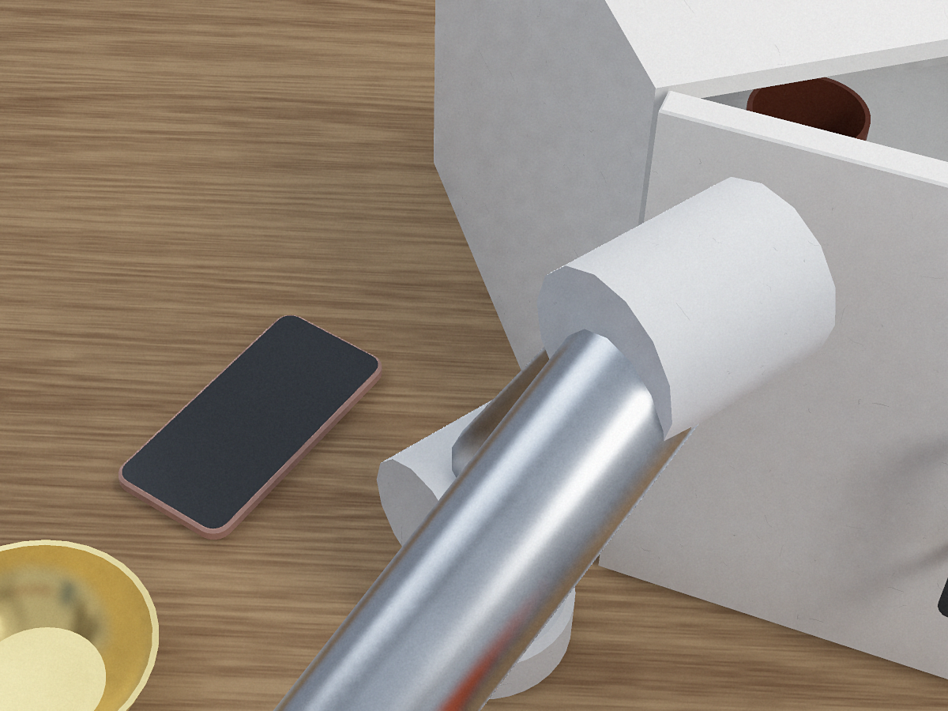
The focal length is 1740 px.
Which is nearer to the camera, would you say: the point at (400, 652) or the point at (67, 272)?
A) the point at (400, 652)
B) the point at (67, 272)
A)
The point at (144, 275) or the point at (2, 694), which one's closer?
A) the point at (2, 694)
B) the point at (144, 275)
A)
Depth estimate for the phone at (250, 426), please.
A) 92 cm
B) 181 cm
A)
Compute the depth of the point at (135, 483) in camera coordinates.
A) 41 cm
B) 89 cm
B)
